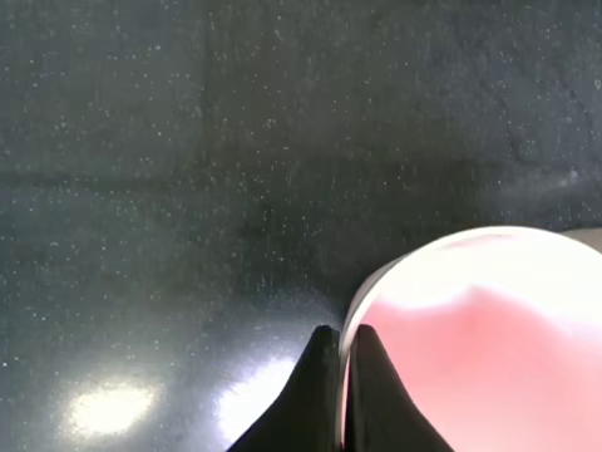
the pale pink plastic cup seen at column 519, row 339 to the surface at column 601, row 59 straight line = 166mm
the pale pink plastic cup seen at column 519, row 339 distance from viewpoint = 127mm
farther of the surface at column 601, row 59 and the surface at column 103, row 28 = the surface at column 601, row 59
lens-to-surface at column 459, row 334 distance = 143mm
farther target (the surface at column 74, row 134, the surface at column 507, row 396) = the surface at column 74, row 134
straight-line distance the surface at column 25, row 353 to the surface at column 507, row 396 = 167mm
3D distance between the surface at column 103, row 28 and the surface at column 74, row 134 = 43mm
the surface at column 368, row 145 camera depth = 175mm
